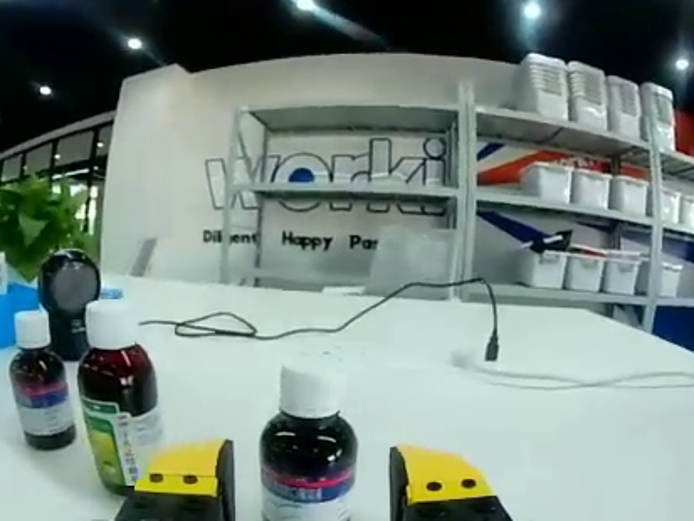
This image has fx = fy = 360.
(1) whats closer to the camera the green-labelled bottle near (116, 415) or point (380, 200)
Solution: green-labelled bottle near (116, 415)
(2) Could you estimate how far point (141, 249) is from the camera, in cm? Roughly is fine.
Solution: 201
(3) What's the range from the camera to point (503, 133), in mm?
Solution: 2206
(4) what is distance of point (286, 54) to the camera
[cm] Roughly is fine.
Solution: 265
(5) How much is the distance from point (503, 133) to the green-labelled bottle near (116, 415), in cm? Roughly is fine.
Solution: 258
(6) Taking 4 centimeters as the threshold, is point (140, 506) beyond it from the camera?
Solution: yes
